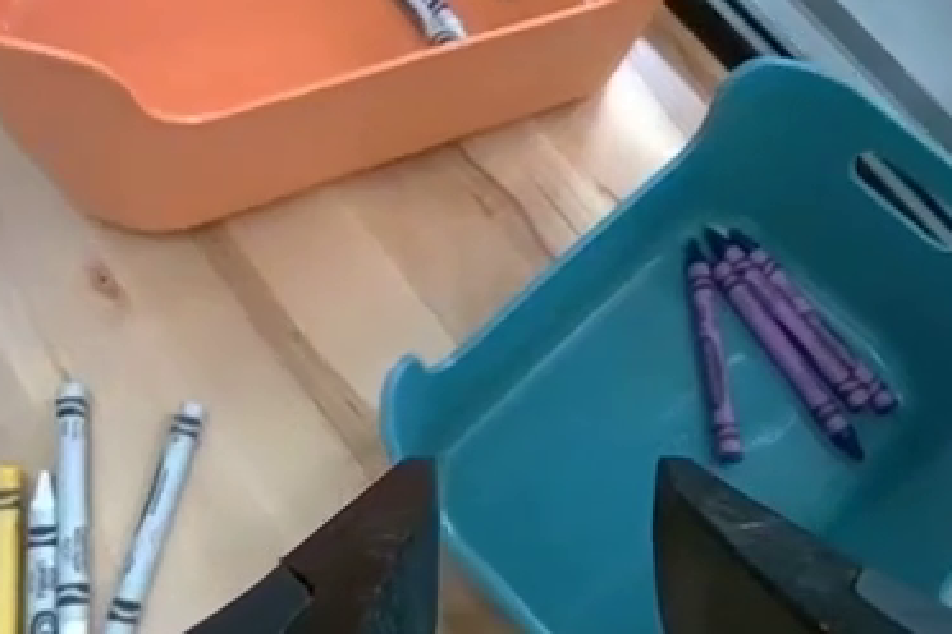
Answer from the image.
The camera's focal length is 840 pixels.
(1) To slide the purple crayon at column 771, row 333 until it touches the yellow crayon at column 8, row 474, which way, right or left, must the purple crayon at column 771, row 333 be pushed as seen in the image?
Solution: left
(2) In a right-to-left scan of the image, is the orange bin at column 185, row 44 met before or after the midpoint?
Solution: after
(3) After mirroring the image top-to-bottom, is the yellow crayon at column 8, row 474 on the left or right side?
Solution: left
